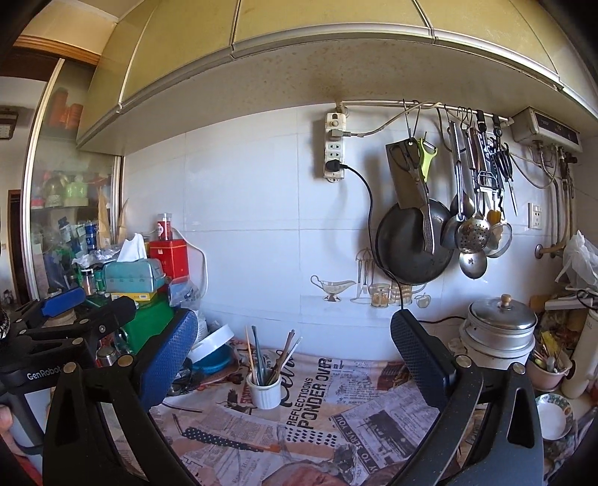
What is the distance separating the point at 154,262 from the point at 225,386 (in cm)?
46.3

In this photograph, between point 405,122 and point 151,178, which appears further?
point 151,178

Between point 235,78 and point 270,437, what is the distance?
0.870 metres

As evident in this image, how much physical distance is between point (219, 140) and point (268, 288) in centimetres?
53.6

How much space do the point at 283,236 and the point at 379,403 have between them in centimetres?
57.7

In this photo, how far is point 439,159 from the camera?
21.07 inches

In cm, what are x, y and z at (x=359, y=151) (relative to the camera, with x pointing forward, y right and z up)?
(60.0, 19.0, 27.2)

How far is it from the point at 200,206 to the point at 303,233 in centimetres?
38.4

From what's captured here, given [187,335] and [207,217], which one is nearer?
[187,335]

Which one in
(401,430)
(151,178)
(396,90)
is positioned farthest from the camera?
(151,178)

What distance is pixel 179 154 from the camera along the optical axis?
77.0 centimetres

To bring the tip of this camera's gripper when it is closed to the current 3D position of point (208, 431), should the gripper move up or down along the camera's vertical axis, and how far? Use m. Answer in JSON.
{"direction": "down", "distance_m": 0.421}

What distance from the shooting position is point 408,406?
1.533 ft

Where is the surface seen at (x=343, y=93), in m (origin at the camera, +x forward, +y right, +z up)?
(0.528, 0.142, 0.427)

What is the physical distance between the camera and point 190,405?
1.614 ft

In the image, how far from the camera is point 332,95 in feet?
1.800

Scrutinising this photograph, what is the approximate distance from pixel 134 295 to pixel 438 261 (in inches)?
36.51

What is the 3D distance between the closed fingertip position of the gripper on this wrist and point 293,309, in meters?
0.610

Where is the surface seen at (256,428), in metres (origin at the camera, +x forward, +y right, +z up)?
(0.441, -0.090, -0.452)

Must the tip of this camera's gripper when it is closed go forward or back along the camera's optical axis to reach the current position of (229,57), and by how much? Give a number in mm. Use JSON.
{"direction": "forward", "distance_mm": 220}

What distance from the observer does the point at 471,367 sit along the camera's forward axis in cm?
6.0

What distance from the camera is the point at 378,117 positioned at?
565mm

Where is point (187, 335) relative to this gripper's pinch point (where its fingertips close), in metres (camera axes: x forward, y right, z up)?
(-0.027, -0.054, -0.008)

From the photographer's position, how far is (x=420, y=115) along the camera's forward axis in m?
0.531

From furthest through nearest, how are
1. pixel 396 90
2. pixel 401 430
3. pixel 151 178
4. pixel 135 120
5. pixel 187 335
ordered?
pixel 151 178 > pixel 135 120 > pixel 396 90 > pixel 401 430 > pixel 187 335

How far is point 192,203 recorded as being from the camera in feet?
2.539

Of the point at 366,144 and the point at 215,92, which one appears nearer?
the point at 215,92
